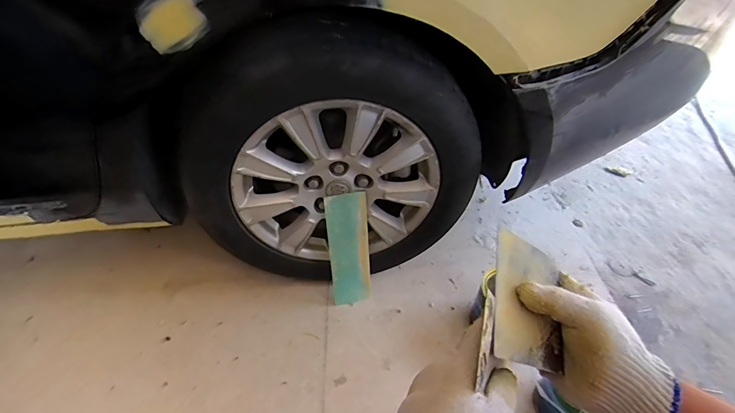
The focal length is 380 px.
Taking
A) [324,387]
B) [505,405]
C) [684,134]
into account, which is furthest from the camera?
[684,134]

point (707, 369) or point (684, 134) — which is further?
point (684, 134)

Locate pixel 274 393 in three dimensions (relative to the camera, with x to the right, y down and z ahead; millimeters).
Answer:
(-212, 425, 865)

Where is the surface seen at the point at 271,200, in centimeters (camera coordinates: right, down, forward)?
(-21.9, -1.3, 86.4)

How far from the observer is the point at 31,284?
1.067m

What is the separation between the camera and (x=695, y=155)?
1.875 metres

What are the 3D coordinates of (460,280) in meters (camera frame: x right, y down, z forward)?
(0.279, 0.222, 1.135)

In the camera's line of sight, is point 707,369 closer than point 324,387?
No

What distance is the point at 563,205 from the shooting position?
1436 mm

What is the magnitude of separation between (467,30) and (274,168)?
45.0 centimetres

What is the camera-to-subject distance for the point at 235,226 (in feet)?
2.885

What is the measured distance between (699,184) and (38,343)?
2.482 metres

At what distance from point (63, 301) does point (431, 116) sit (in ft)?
3.554

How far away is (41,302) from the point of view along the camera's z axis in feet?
3.375

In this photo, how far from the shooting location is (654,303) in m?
1.144

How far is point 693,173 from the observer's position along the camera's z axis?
1.752m

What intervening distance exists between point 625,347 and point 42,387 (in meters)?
1.166

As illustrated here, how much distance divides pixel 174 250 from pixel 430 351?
77.9cm

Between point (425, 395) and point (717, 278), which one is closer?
point (425, 395)

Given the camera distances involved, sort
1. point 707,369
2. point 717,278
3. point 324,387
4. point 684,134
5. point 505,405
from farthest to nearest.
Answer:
point 684,134 → point 717,278 → point 707,369 → point 324,387 → point 505,405

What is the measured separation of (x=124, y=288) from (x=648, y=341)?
1.463 metres

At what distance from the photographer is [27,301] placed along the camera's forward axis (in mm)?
1031

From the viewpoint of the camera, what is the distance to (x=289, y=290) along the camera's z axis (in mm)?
1047
